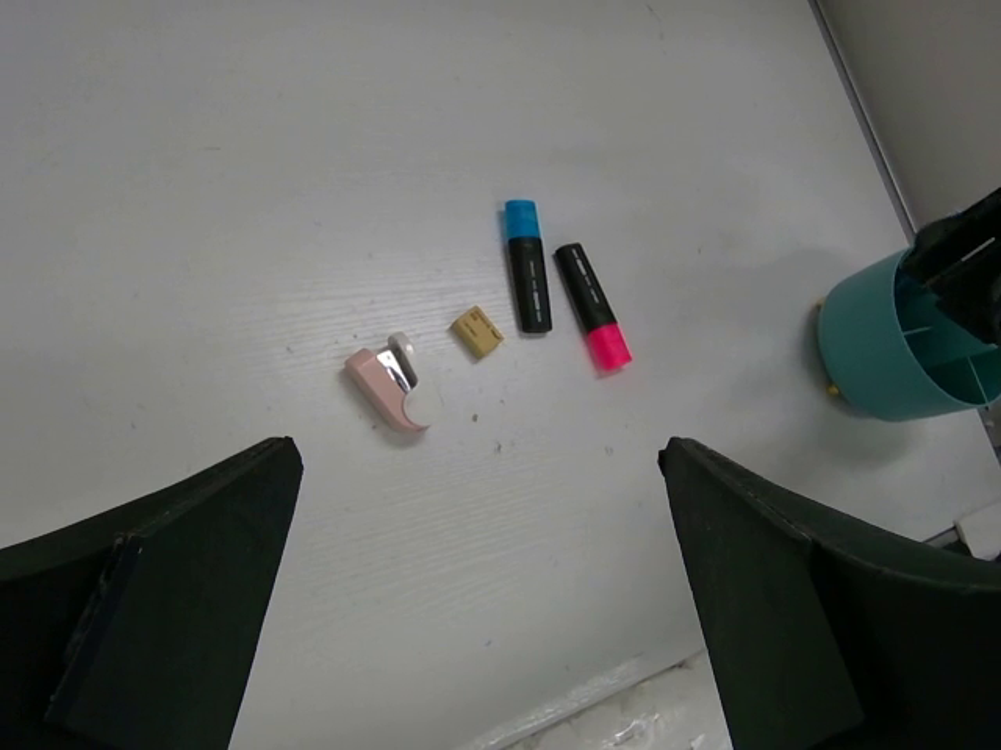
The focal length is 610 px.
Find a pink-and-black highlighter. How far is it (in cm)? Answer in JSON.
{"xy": [591, 307], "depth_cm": 47.4}
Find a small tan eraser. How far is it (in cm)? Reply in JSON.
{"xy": [476, 333], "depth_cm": 43.2}
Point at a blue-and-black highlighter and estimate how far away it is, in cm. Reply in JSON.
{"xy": [524, 266], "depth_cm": 45.9}
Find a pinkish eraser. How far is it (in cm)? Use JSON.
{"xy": [393, 389], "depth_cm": 38.6}
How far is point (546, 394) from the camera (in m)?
0.454
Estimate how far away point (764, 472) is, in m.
0.515
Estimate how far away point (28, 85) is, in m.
0.370
